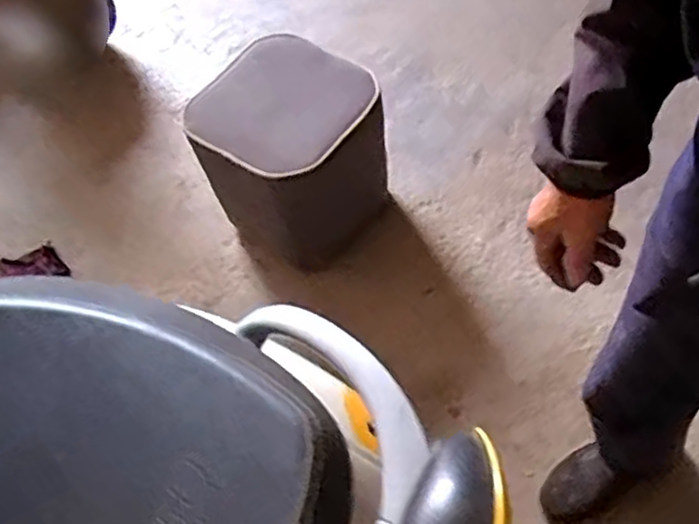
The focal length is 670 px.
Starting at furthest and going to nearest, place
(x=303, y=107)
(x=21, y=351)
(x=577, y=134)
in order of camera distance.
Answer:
(x=303, y=107), (x=21, y=351), (x=577, y=134)

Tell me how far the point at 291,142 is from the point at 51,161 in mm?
711

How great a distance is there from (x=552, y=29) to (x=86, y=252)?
1.243 m

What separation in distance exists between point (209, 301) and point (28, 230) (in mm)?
488

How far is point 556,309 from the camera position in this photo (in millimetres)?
1297

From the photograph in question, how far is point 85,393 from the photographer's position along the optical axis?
0.519 metres

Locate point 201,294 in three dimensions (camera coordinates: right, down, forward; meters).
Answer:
(-0.302, 0.066, 1.399)

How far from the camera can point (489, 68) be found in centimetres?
169.8

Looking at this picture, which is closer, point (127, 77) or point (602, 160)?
point (602, 160)

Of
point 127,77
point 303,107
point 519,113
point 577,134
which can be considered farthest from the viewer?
point 127,77

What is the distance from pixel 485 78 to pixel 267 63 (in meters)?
0.656

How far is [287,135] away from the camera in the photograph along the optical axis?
119.4cm

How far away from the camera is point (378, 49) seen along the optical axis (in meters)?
1.730

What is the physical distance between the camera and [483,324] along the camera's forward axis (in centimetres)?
130.9

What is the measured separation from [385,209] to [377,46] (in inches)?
22.52

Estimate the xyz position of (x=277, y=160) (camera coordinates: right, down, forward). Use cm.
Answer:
(-12.3, -17.5, 117.4)

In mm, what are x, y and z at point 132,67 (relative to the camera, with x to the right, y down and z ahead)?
(-555, -503, 1783)

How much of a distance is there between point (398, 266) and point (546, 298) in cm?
30.8

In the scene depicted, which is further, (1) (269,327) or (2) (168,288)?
(2) (168,288)

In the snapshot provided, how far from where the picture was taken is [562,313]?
1.290 metres

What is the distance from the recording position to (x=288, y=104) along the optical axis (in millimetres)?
1219

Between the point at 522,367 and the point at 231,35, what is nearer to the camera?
the point at 522,367

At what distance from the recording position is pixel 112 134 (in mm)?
1793
